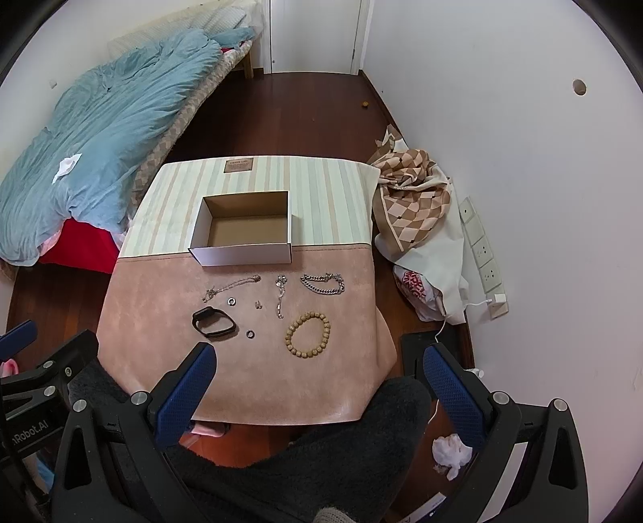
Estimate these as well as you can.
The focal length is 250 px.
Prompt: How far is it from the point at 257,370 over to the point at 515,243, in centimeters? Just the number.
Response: 74

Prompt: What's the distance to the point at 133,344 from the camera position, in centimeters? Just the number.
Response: 36

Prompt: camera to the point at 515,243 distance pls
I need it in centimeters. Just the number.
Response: 56

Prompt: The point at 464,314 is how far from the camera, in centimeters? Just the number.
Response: 82

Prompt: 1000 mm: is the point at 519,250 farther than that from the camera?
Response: no

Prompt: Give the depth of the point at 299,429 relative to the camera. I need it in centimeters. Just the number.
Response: 69

